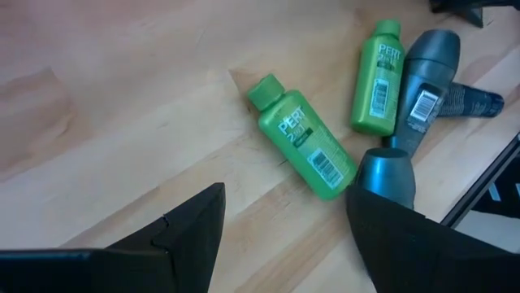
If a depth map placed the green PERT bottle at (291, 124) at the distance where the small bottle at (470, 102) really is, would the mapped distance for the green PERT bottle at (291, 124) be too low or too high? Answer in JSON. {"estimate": "too high"}
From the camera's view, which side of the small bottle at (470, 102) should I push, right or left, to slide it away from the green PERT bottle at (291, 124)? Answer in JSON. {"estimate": "left"}
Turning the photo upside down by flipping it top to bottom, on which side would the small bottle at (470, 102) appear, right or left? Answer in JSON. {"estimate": "right"}
